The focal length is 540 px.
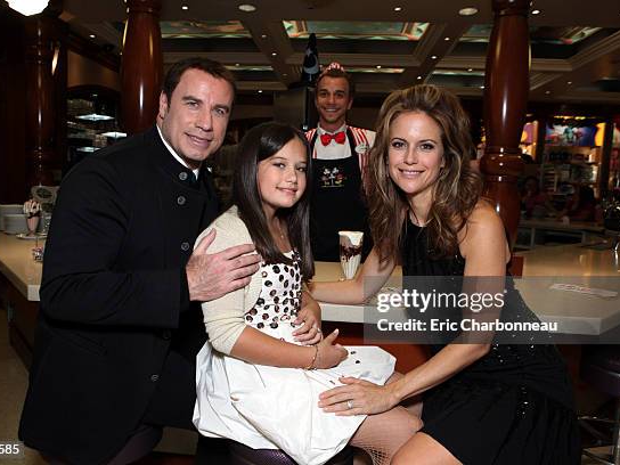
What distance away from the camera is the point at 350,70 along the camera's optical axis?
9975 millimetres

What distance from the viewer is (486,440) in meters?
1.43

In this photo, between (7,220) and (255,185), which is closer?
(255,185)

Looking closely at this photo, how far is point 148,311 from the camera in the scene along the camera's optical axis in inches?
54.8

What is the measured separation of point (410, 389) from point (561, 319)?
66 cm

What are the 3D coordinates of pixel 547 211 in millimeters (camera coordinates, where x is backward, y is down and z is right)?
(-8057, -312, 3516)

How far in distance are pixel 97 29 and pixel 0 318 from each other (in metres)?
4.31

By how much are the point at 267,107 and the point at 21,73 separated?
7100 millimetres

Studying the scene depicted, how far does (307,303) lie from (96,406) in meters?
0.68

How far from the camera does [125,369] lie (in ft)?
4.97

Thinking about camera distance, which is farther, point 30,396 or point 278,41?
point 278,41

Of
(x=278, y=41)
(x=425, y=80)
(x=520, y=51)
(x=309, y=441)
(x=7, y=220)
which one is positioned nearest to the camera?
(x=309, y=441)

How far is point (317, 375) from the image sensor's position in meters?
1.44

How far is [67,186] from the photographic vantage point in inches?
56.2

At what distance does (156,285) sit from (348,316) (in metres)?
0.74

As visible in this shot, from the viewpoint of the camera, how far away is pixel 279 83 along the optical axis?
11522mm

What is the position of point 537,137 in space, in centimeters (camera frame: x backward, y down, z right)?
(-1255, -219, 524)

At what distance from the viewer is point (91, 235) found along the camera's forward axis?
4.57 feet

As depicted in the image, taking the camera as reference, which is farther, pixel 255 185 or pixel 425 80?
pixel 425 80

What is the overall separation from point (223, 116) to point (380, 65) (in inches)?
320

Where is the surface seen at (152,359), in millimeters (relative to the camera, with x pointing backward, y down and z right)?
(-1536, 363, -451)

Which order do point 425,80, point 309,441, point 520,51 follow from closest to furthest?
1. point 309,441
2. point 520,51
3. point 425,80

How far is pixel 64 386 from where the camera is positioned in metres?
1.48
